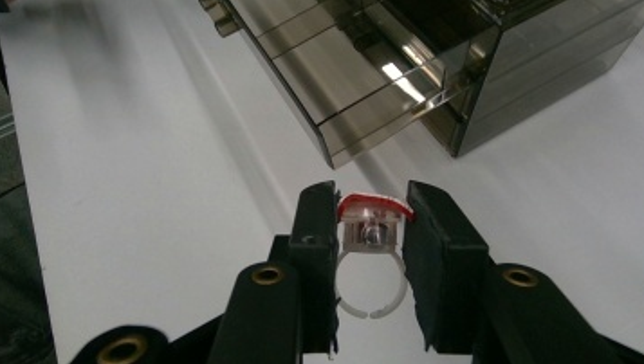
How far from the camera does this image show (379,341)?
0.20 m

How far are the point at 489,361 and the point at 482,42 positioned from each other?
0.15 metres

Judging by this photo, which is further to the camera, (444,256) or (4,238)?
(4,238)

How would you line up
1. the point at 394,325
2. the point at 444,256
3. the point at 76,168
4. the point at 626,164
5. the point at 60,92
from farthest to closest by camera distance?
the point at 60,92, the point at 76,168, the point at 626,164, the point at 394,325, the point at 444,256

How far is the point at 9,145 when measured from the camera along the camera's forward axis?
46.05 inches

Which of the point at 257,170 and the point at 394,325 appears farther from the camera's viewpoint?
the point at 257,170

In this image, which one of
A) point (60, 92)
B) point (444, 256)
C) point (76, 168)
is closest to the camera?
point (444, 256)

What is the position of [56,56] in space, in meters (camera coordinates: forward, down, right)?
(0.342, -0.108, -0.228)

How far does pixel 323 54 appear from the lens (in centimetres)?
30.3

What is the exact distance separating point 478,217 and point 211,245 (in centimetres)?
16.1

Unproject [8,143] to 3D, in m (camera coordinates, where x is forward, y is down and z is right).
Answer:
(1.173, -0.115, -0.926)

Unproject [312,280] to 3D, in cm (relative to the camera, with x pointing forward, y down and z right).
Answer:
(7.5, 1.9, -0.2)

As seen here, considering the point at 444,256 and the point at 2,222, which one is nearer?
the point at 444,256

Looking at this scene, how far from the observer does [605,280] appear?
201 mm

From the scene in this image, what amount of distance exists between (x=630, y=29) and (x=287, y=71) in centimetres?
22.2

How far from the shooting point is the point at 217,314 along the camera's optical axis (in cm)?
22.1

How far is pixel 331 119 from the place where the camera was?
157mm

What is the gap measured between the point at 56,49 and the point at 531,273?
408 mm

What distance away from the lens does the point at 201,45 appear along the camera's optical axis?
1.070ft

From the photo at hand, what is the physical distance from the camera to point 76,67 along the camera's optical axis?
0.33 m

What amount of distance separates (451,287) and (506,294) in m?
0.01

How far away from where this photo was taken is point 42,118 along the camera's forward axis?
31.0 cm

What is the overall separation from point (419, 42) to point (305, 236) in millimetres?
178
